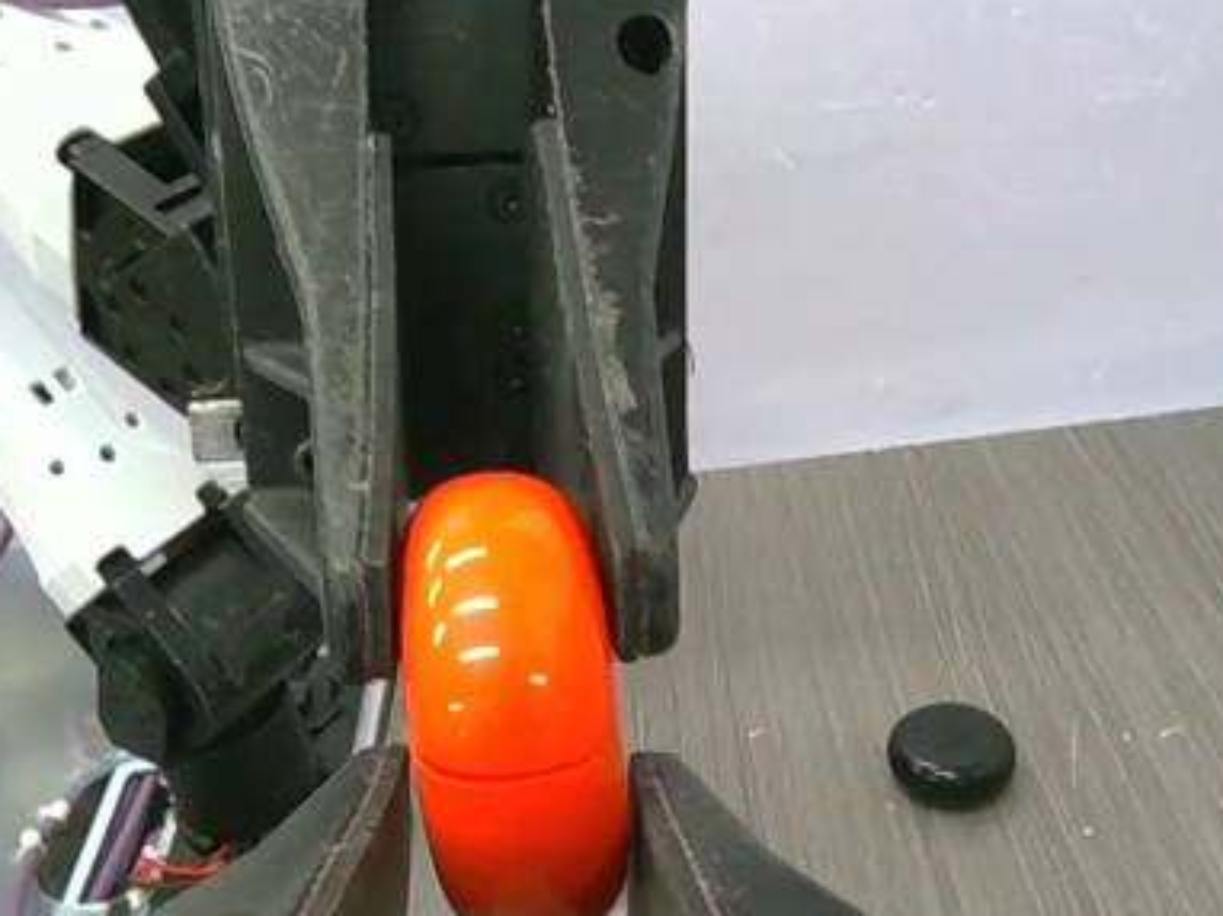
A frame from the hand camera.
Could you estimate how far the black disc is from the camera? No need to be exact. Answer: 19 inches.
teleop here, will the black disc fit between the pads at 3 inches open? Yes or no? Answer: Yes.
